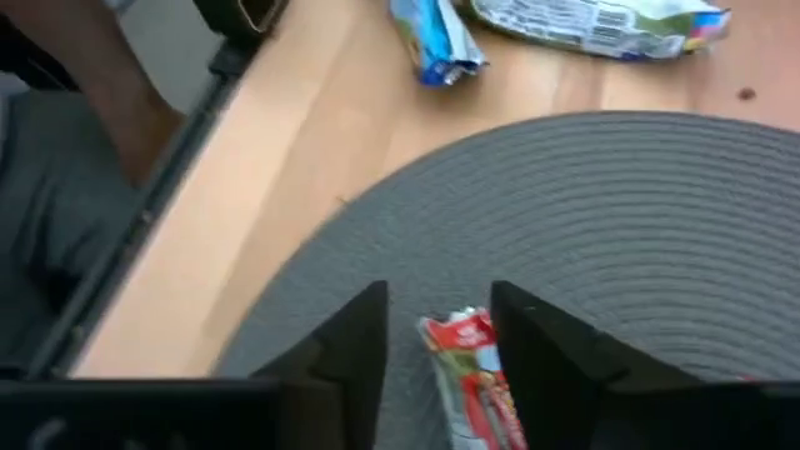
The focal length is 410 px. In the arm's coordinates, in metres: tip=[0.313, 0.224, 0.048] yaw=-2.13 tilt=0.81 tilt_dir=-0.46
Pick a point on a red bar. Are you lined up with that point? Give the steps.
Red bar: pixel (471, 369)
Where the gripper would land if it went straight down: (443, 329)
Offset right in the image ≈ 0.009 m
Offset up in the image ≈ -0.014 m
Image right, in the arm's axes = (cos(yaw), sin(yaw)) = (cos(-2.13), sin(-2.13)) = (-0.531, -0.848)
Image up, in the arm's axes = (-sin(yaw), cos(yaw)) = (0.848, -0.531)
Move = offset right * image right + offset up * image up = 0.009 * (-0.531, -0.848) + (-0.014) * (0.848, -0.531) = (-0.017, 0.000) m
New position = tip + move = (0.313, 0.224) + (-0.017, 0.000) = (0.296, 0.224) m
Length of the move = sqrt((-0.017)^2 + 0.000^2) = 0.017 m
Lined up (within 0.02 m)? 0.017 < 0.02, so yes
